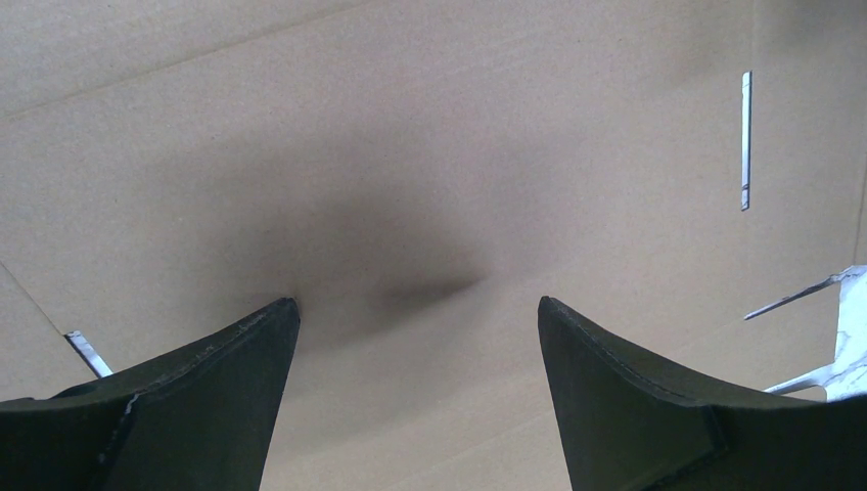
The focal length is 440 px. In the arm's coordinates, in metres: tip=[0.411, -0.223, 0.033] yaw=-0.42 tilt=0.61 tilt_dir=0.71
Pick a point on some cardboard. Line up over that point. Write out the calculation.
Cardboard: at (407, 163)
Spot straight below the gripper: (405, 289)
Error right in the image ≈ 0.001 m
Error up in the image ≈ 0.047 m
Image right, in the arm's axes = (cos(yaw), sin(yaw)) = (cos(-0.42), sin(-0.42)) = (0.913, -0.408)
Image up, in the arm's axes = (-sin(yaw), cos(yaw)) = (0.408, 0.913)
Move = error right * image right + error up * image up = 0.001 * (0.913, -0.408) + 0.047 * (0.408, 0.913) = (0.020, 0.043) m
Goal = tip + move = (0.411, -0.223) + (0.020, 0.043) = (0.431, -0.180) m
Distance to move = sqrt(0.020^2 + 0.043^2) = 0.047 m
Lined up to begin with (within 0.02 m)? 0.047 >= 0.02, so no
